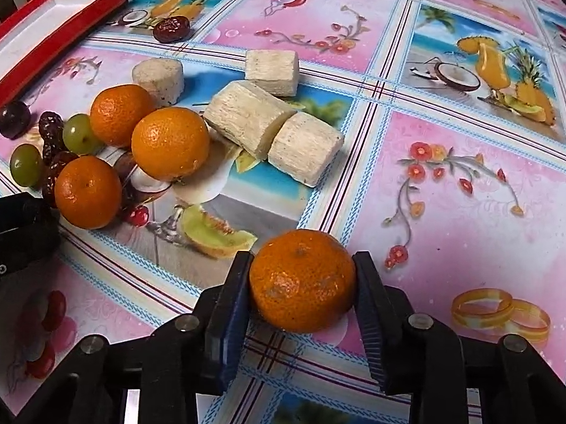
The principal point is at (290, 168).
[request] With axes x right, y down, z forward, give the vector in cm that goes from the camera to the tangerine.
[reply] (0.1, 3.1, 9.7)
